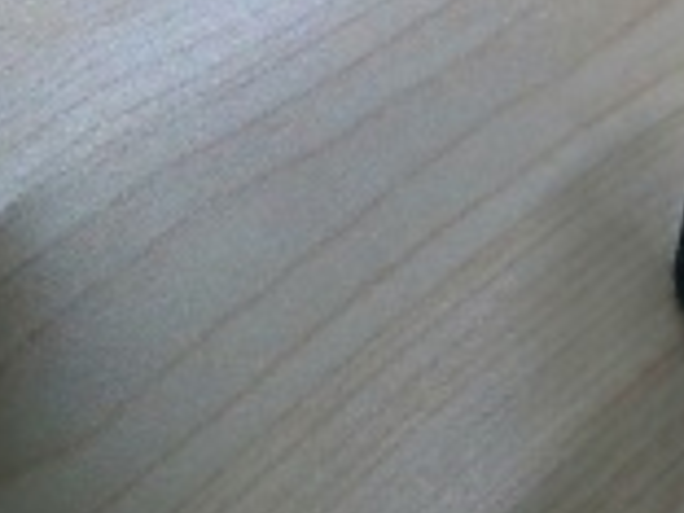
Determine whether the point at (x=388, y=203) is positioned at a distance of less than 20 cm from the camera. yes
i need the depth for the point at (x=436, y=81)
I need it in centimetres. Somewhere near 11.3 cm.
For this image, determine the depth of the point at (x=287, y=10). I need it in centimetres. Depth: 11.5 cm.
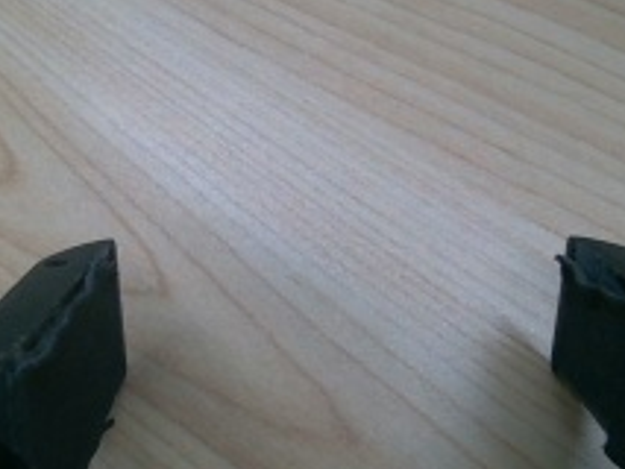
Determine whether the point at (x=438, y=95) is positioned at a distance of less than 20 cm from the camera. yes
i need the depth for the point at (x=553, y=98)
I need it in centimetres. Somewhere near 14.1 cm.
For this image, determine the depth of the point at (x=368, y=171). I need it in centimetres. Depth: 12.8 cm.
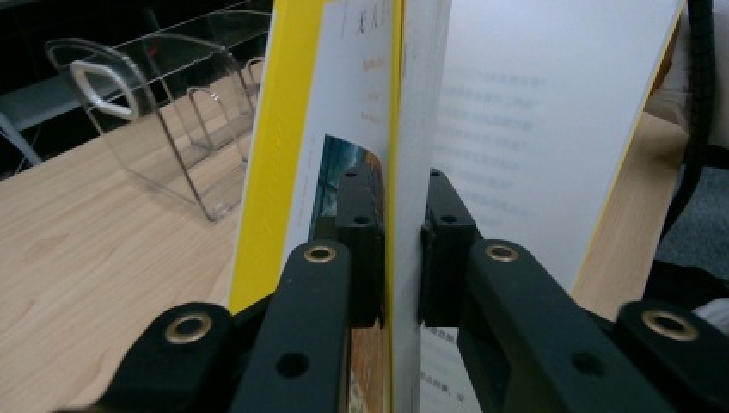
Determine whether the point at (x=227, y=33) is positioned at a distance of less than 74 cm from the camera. yes
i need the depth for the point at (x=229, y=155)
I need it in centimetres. Somewhere near 41.1 cm.
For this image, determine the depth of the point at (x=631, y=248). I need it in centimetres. Depth: 25.5 cm.
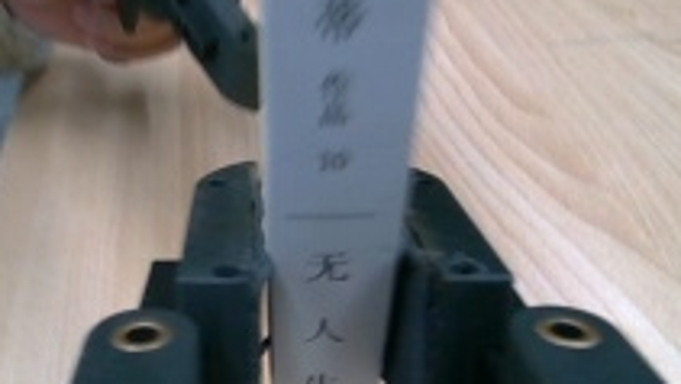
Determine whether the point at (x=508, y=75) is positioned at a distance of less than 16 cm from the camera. no
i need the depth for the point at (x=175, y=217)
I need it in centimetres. Somewhere near 27.7 cm.
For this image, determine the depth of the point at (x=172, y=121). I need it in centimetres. Depth: 33.0 cm.
